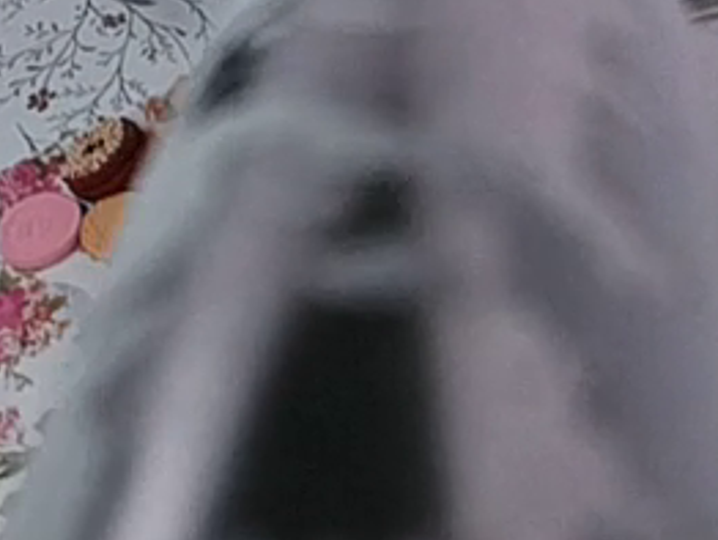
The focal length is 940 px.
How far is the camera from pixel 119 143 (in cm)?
42.7

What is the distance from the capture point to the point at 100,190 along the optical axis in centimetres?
43.0

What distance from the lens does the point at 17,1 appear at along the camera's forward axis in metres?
0.573

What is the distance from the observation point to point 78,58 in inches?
20.58

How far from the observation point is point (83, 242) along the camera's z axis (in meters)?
0.416

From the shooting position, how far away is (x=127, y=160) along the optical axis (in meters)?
0.429

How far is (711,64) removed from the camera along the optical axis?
46.5 cm

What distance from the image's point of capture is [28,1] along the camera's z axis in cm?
57.2
